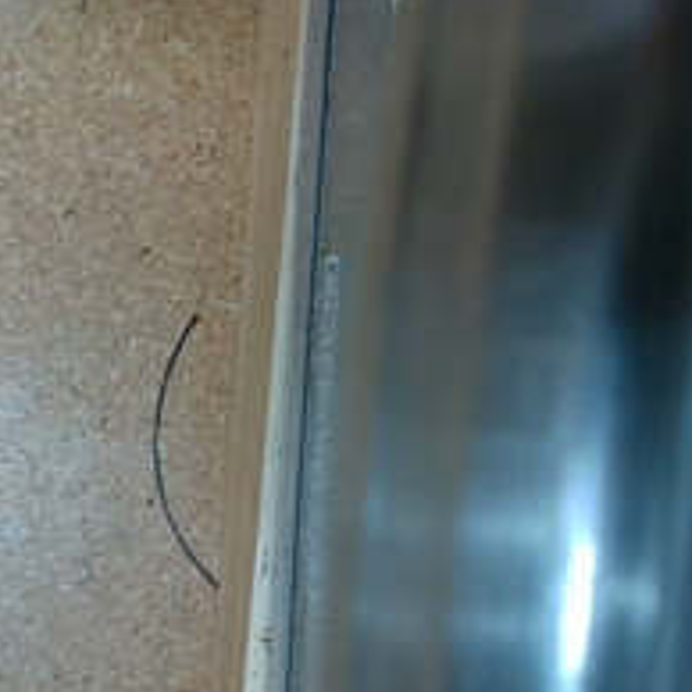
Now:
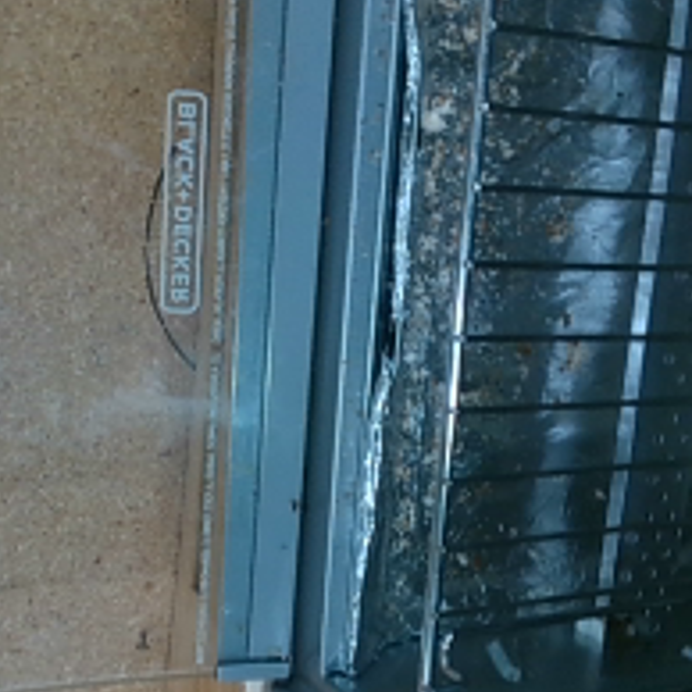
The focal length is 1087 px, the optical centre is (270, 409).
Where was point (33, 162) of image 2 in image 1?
[13, 334]
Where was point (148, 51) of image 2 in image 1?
[160, 202]
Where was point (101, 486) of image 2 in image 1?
out of view
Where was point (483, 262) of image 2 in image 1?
moved
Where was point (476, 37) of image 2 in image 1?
moved
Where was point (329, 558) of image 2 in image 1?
out of view
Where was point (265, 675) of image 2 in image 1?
out of view
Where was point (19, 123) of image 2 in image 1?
out of view
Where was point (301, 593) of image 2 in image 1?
out of view
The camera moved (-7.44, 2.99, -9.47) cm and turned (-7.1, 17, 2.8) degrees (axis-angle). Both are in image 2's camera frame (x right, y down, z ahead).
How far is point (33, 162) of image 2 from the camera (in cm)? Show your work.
In image 1: (13, 334)
Lens distortion: small
Without the rotation = (13, 334) rotated by (7.1, -17, -2.8) degrees = (-381, 200)
Disparity in x = -381 - 33 = -414 px
Pixels from centre = -381 - 270 = -651 px
Depth = (focal length * move right - pixels from centre * move ahead) / disparity = (1087 * (-7.44) - (-651) * (-9.47)) / (-414) = (-8087.28 - 6164.97) / (-414) = -14252.25 / (-414) = 34.4 cm
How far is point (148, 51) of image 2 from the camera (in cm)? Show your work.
In image 1: (160, 202)
Lens distortion: small
Without the rotation = (160, 202) rotated by (7.1, -17, -2.8) degrees = (-212, 49)
Disparity in x = -212 - 148 = -360 px
Pixels from centre = -212 - 270 = -482 px
Depth = (focal length * move right - pixels from centre * move ahead) / disparity = (1087 * (-7.44) - (-482) * (-9.47)) / (-360) = (-8087.28 - 4564.54) / (-360) = -12651.82 / (-360) = 35.1 cm
